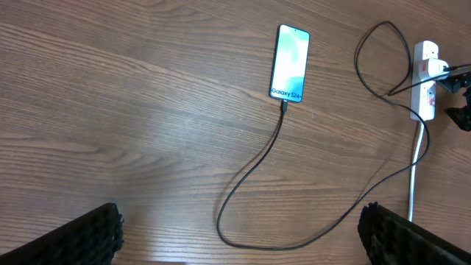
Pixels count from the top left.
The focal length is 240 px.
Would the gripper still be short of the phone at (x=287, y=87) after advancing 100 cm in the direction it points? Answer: no
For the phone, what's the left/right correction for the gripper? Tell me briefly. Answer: Just about 10.6 cm to the right.
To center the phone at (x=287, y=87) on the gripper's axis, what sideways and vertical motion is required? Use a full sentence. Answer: Move the gripper 10.6 cm to the right and 6.3 cm down.
